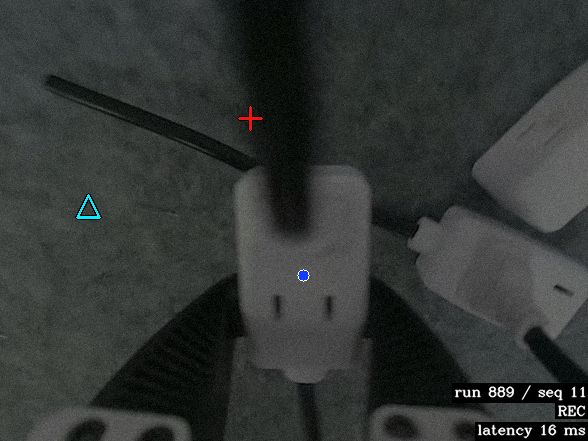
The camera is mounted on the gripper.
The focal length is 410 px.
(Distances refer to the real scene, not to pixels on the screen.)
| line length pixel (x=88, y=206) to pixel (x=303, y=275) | 3 in |
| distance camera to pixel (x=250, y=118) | 5 in |
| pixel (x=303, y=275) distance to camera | 4 in |
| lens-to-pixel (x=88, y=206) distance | 6 in |
